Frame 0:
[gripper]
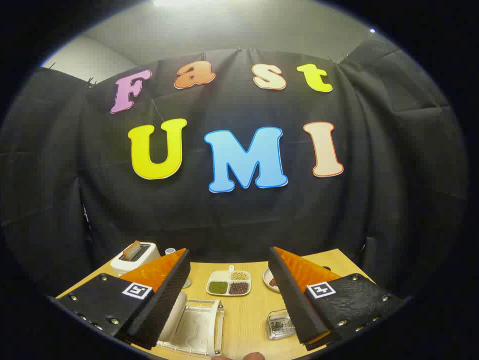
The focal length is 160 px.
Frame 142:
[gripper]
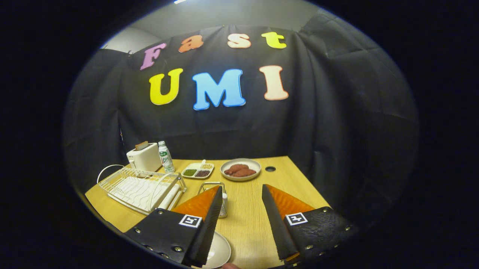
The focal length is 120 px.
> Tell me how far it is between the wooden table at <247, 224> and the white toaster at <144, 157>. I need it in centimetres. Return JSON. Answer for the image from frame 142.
{"value_cm": 57.8}
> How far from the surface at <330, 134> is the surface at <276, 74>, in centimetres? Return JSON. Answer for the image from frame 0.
{"value_cm": 44.7}
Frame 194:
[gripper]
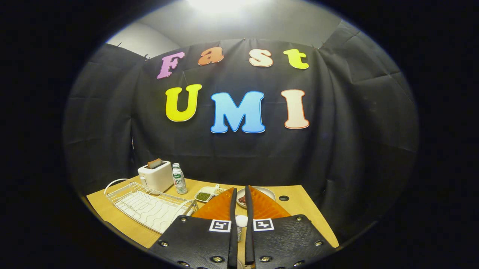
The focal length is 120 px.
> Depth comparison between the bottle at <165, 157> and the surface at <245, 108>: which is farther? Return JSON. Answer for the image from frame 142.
{"value": "surface at <245, 108>"}
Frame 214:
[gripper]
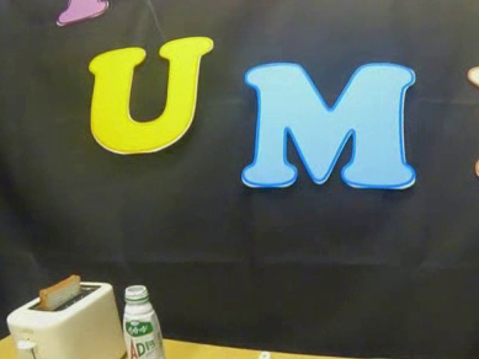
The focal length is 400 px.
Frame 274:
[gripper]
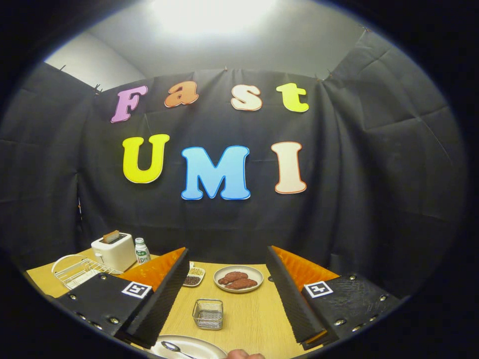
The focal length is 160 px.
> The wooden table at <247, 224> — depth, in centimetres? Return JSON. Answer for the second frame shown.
{"value_cm": 26.0}
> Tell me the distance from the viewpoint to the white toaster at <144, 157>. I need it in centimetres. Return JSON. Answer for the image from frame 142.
{"value_cm": 46.9}
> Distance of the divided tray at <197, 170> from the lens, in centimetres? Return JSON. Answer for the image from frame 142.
{"value_cm": 58.1}
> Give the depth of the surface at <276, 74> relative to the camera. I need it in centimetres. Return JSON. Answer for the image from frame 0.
{"value_cm": 67.2}
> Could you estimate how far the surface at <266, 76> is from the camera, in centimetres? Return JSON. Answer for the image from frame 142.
{"value_cm": 69.5}
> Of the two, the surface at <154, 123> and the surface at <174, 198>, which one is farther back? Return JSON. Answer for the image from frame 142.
{"value": "surface at <154, 123>"}
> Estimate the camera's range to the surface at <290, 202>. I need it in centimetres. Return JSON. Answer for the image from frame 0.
{"value_cm": 69.8}
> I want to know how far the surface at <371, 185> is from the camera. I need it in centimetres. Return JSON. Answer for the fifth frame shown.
{"value_cm": 58.5}
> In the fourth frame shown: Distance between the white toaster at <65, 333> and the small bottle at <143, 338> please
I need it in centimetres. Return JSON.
{"value_cm": 12.8}
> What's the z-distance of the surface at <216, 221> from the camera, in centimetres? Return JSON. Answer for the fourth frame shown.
{"value_cm": 83.6}
